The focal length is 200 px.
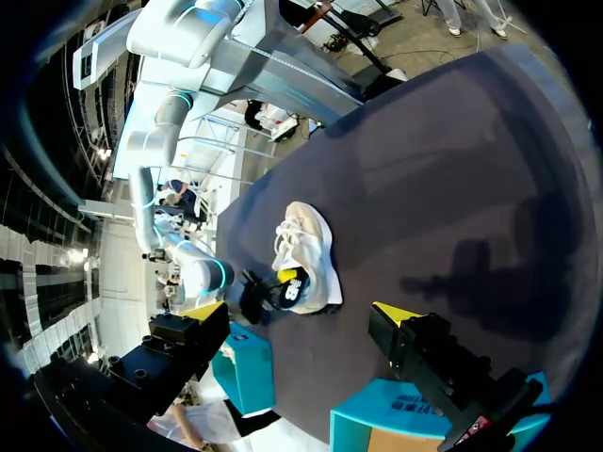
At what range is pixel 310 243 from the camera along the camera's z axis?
0.43 metres

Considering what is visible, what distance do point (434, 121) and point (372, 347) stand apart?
1.568 ft

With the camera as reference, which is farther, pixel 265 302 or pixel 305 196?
pixel 305 196

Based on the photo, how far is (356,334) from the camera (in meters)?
0.38

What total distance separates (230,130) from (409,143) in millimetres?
3632

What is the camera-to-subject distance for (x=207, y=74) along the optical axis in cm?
40.7

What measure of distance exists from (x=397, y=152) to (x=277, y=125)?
2.33m

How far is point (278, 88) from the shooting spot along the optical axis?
63.6 cm

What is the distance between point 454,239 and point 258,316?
418 mm

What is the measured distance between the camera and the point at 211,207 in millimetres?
3829

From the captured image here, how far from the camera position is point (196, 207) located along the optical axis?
3488 mm

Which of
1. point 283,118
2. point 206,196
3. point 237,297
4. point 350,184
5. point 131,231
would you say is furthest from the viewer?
point 131,231

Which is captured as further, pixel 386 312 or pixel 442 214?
pixel 442 214

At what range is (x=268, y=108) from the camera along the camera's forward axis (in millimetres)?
2169

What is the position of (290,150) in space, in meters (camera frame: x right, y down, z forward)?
(-0.100, -0.889, 2.084)

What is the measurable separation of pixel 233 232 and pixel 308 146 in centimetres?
60.7

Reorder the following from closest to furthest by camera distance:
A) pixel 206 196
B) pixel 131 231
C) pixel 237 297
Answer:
pixel 237 297 → pixel 206 196 → pixel 131 231

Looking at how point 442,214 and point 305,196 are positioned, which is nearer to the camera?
point 442,214

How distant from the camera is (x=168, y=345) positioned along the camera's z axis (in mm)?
56

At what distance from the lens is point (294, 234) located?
430 millimetres

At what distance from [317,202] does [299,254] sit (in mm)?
174

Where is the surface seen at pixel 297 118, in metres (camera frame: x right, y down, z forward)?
(-0.028, -1.291, 2.036)

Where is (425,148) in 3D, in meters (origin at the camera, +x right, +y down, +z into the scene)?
(0.243, -0.159, 0.306)
